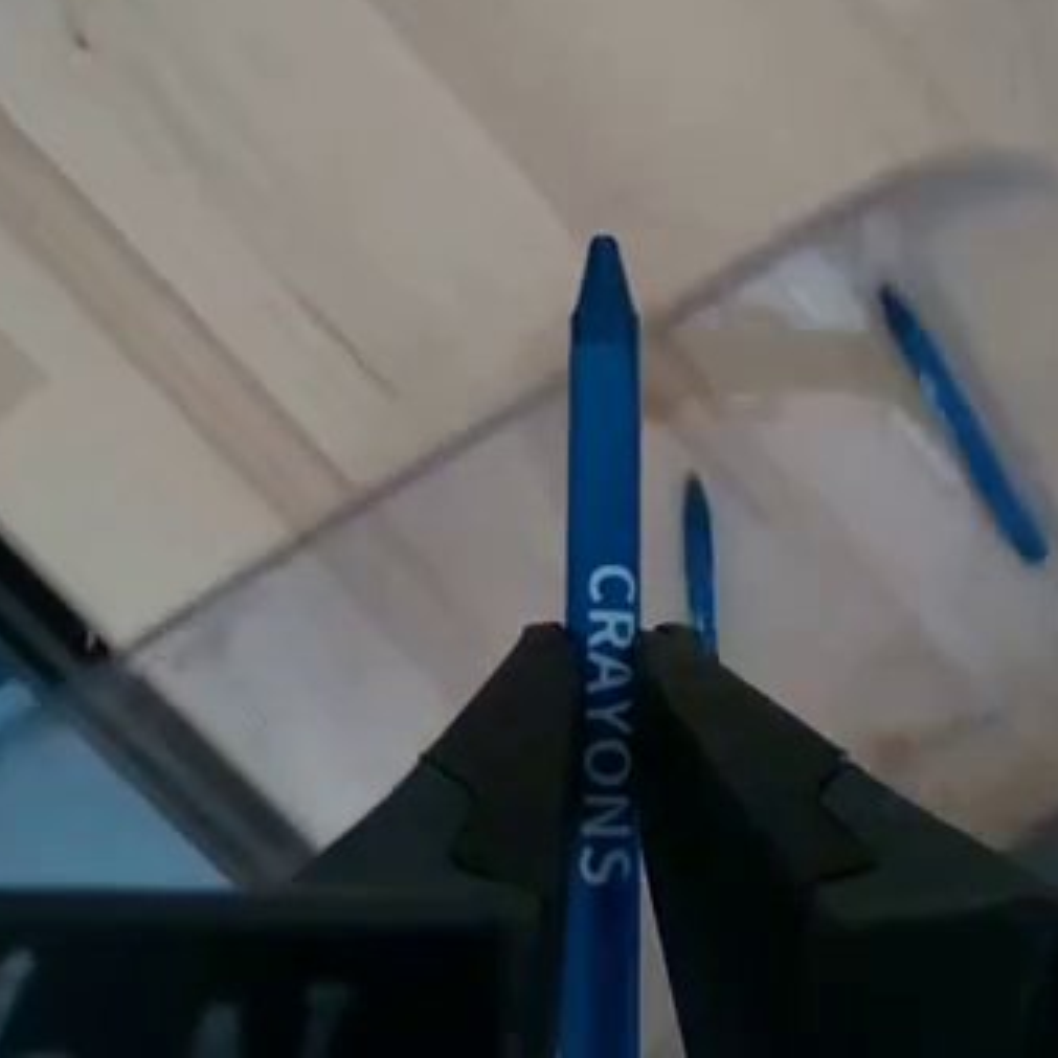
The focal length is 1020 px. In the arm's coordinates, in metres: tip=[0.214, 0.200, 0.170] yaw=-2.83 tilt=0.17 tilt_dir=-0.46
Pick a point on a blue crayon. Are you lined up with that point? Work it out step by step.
Blue crayon: pixel (601, 428)
Spot straight below the gripper: (644, 402)
Offset right in the image ≈ -0.003 m
Offset up in the image ≈ 0.026 m, ignoring height (the point only appears below the landing spot because of the viewpoint)
Image right, in the arm's axes = (cos(yaw), sin(yaw)) = (cos(-2.83), sin(-2.83)) = (-0.952, -0.307)
Image up, in the arm's axes = (-sin(yaw), cos(yaw)) = (0.307, -0.952)
Move = offset right * image right + offset up * image up = -0.003 * (-0.952, -0.307) + 0.026 * (0.307, -0.952) = (0.011, -0.024) m
Target = tip + move = (0.214, 0.200) + (0.011, -0.024) = (0.225, 0.176) m
Length of the move = sqrt(0.011^2 + (-0.024)^2) = 0.026 m
Lined up (within 0.02 m)? 0.026 >= 0.02, so no
